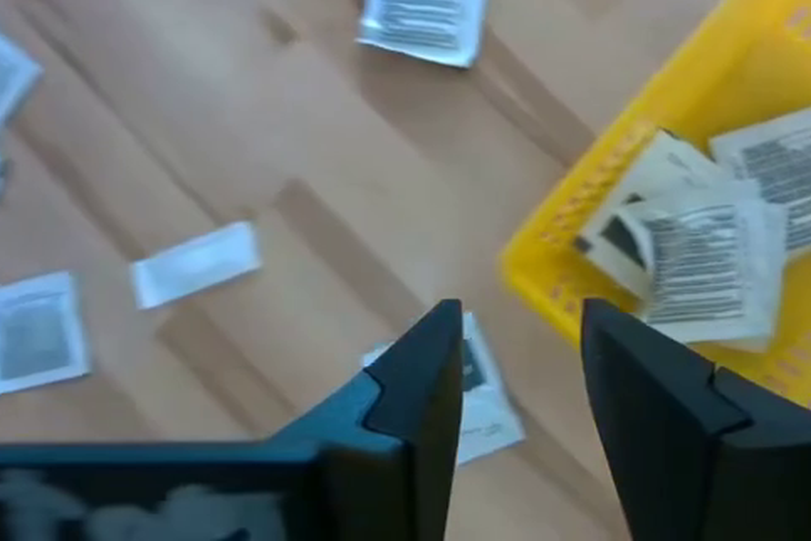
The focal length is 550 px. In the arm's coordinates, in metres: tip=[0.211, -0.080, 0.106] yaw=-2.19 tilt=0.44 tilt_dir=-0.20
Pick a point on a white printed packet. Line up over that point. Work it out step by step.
White printed packet: at (27, 338)
Spot straight below the gripper: (553, 304)
Offset right in the picture ~ -0.251 m
Offset up in the picture ~ -0.027 m
Picture right, in the arm's axes = (cos(yaw), sin(yaw)) = (cos(-2.19), sin(-2.19)) = (-0.580, -0.814)
Picture up, in the arm's axes = (-sin(yaw), cos(yaw)) = (0.814, -0.580)
Move = offset right * picture right + offset up * picture up = -0.251 * (-0.580, -0.814) + (-0.027) * (0.814, -0.580) = (0.124, 0.220) m
Target = tip + move = (0.211, -0.080) + (0.124, 0.220) = (0.335, 0.140) m
Length of the move = sqrt(0.124**2 + 0.220**2) = 0.253 m
Lined up before the move (within 0.02 m)? 0.253 >= 0.02, so no
